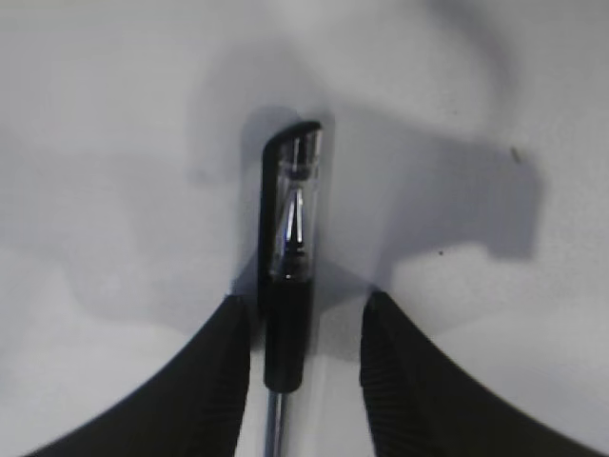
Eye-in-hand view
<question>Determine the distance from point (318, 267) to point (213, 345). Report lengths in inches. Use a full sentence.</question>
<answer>Point (213, 345) lies at a distance from point (318, 267) of about 1.4 in.</answer>
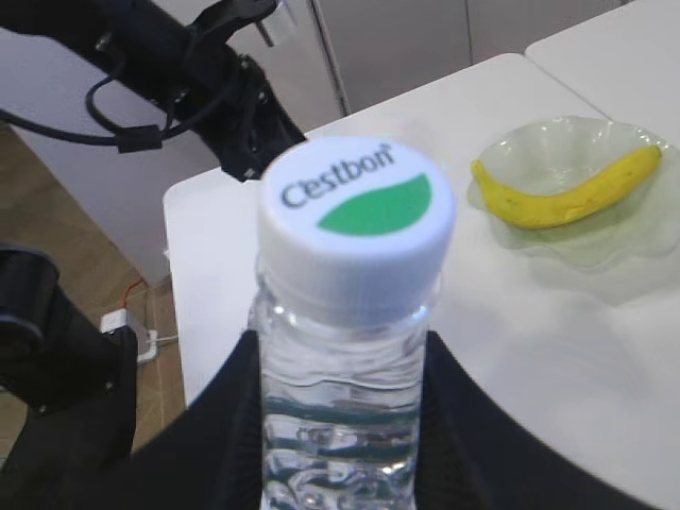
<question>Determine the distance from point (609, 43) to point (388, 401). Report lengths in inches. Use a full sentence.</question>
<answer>Point (388, 401) lies at a distance from point (609, 43) of about 34.7 in.</answer>
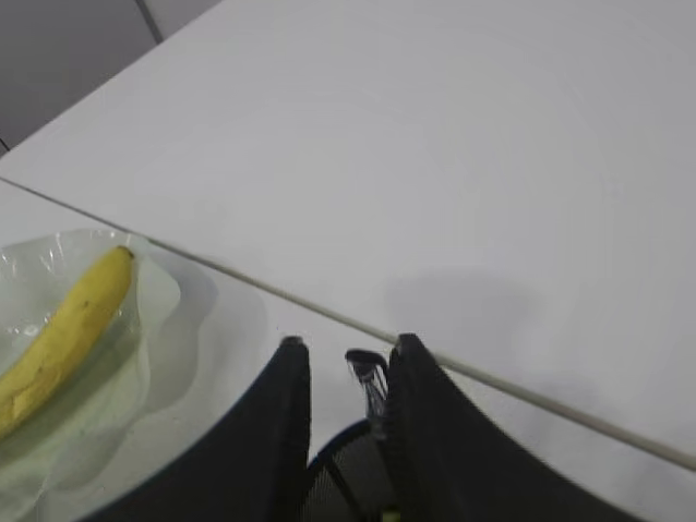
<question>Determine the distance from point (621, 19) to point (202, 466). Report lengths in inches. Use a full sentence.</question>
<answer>Point (202, 466) lies at a distance from point (621, 19) of about 25.5 in.</answer>
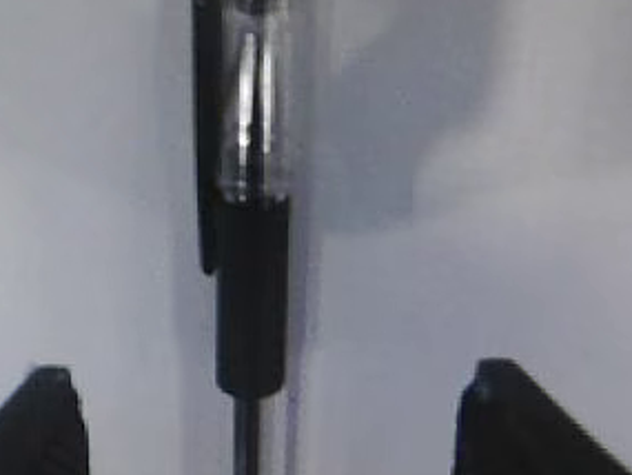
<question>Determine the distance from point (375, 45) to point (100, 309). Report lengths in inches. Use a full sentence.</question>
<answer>Point (100, 309) lies at a distance from point (375, 45) of about 2.2 in.</answer>
